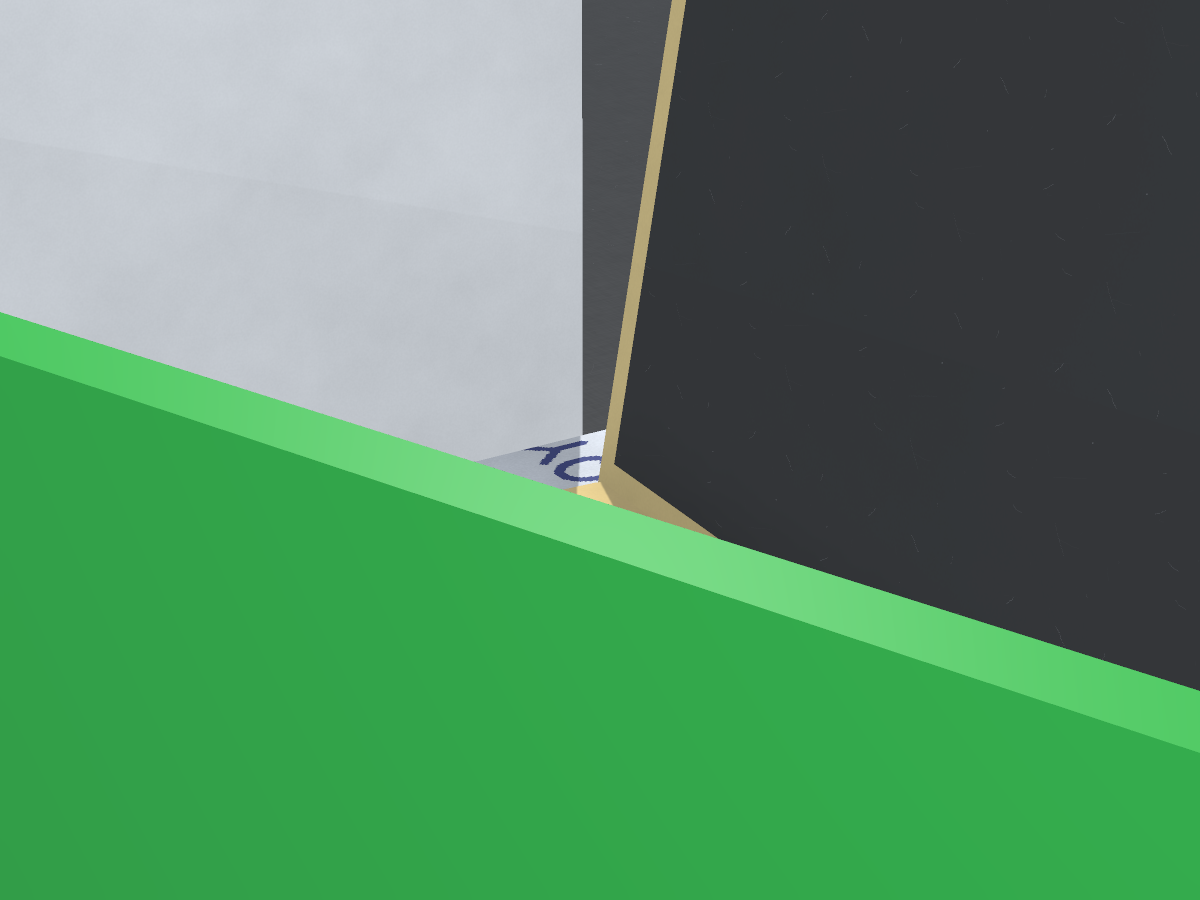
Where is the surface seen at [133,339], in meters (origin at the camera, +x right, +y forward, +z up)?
(-0.155, 0.850, 0.037)

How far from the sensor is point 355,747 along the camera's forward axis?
344 millimetres

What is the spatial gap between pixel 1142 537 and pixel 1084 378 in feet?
0.144

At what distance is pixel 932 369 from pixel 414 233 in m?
0.265

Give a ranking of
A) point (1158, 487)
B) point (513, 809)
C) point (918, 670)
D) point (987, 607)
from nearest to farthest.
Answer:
point (918, 670), point (513, 809), point (1158, 487), point (987, 607)

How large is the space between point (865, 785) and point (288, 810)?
0.330 ft

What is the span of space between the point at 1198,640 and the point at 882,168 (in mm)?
172

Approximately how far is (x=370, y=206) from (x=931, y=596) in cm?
28.4

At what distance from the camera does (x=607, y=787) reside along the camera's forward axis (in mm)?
317

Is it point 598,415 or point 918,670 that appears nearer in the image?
point 918,670

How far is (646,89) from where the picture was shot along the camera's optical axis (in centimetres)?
496.5

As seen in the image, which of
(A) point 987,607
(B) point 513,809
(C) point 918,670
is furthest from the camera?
(A) point 987,607

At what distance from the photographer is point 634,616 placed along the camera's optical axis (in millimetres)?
305

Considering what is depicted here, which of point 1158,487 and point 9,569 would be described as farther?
point 1158,487

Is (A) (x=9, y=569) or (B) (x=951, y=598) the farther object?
(B) (x=951, y=598)

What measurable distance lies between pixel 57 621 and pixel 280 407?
0.056 meters

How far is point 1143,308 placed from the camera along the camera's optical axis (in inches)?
24.27

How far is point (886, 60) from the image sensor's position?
0.703m

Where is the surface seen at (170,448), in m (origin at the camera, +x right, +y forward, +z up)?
(-0.059, 0.349, 0.000)

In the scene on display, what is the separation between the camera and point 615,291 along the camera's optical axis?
152.24 inches

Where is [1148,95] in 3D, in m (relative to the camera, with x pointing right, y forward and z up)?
(0.132, 0.612, 0.085)

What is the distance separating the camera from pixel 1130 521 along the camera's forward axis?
62.3cm

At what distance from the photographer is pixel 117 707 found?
375mm
